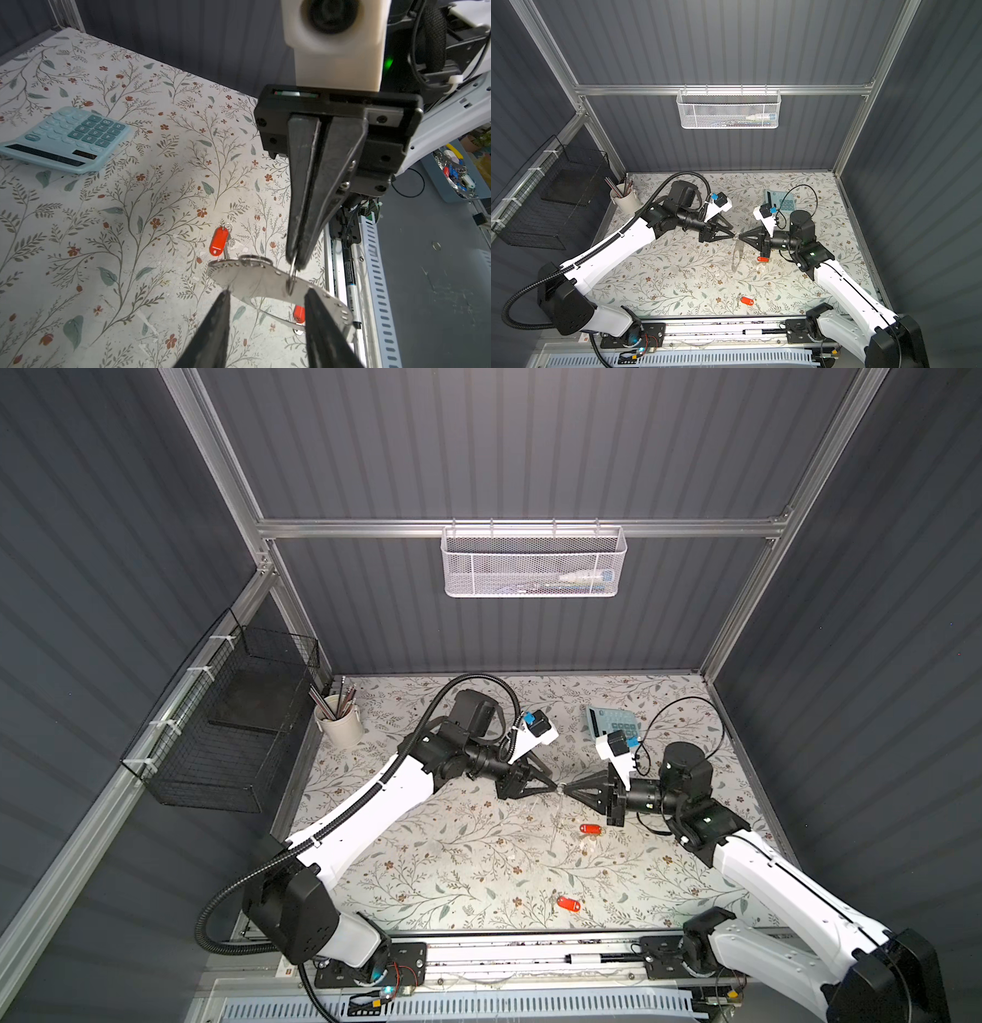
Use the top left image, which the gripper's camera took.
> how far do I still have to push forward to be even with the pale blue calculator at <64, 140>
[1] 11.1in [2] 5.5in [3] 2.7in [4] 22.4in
[1]
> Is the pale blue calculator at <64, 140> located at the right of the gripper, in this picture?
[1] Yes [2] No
[2]
